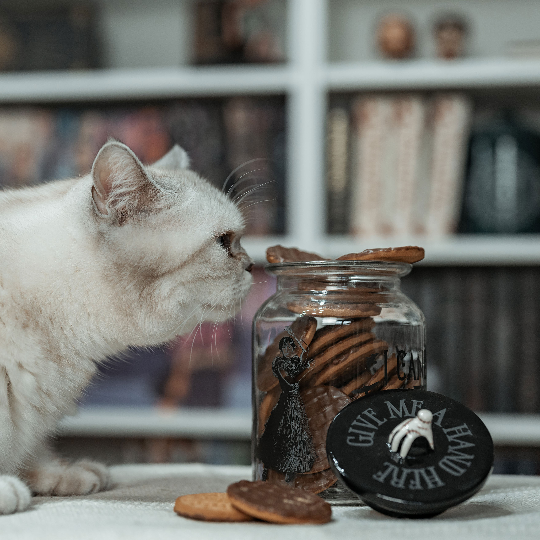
[request] Please give distance of the round ornament on shelf at pixel (396, 36) from the black jar lid at pixel (421, 462). Report lengths in inches. Number only.
[reply] 33
[request] What depth would a depth sensor at the camera report for the round ornament on shelf at pixel (396, 36)? Report lengths in inches. Number only.
[reply] 50
[request] Determine whether the round ornament on shelf at pixel (396, 36) is narrower than 1 inch. (Y/N)
[reply] N.
[request] Could you tell me the width of the black jar lid at pixel (421, 462)? Report lengths in inches. Number only.
[reply] 4
[request] How long is the chocolate-covered biscuit at pixel (278, 502) from one end to the other? Report lengths in inches. Number only.
[reply] 3
